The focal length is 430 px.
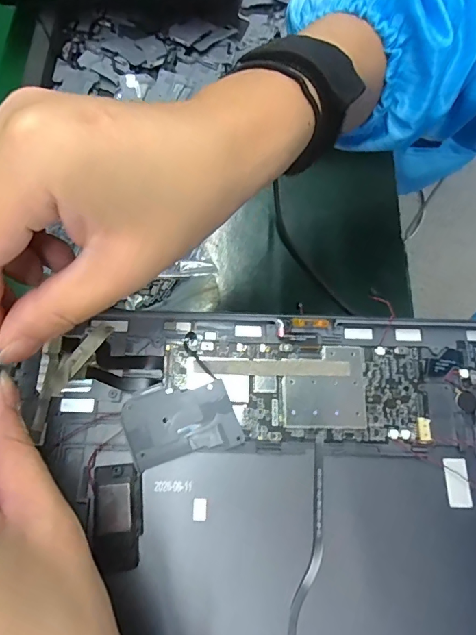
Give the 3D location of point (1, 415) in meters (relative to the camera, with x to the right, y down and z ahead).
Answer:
(-0.079, 0.033, 0.144)

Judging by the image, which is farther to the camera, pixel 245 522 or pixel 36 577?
pixel 245 522

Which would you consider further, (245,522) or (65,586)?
(245,522)

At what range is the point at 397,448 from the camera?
0.652 feet

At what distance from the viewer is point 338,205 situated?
427 mm

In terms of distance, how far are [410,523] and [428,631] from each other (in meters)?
0.040

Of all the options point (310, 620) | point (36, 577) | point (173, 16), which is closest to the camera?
point (36, 577)

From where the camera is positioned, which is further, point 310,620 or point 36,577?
point 310,620

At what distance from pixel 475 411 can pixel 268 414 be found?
98 millimetres

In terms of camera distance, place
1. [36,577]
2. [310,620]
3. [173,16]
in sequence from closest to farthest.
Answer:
[36,577]
[310,620]
[173,16]

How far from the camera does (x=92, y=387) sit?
0.201 m

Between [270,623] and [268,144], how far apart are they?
0.630 ft

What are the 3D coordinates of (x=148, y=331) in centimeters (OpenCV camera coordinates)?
(-4.4, 0.6, 21.0)

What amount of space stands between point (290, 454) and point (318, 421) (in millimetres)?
20

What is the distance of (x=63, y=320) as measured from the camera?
0.148m

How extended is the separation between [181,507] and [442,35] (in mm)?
250

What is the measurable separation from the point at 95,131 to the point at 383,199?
14.05 inches

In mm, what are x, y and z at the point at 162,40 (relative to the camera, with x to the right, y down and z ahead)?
(-83, -305, 453)

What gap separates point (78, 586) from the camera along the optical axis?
122 mm

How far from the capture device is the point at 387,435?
0.200 meters

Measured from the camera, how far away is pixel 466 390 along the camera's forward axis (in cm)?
20.8

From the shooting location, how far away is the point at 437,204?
3.825 feet

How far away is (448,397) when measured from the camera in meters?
0.207
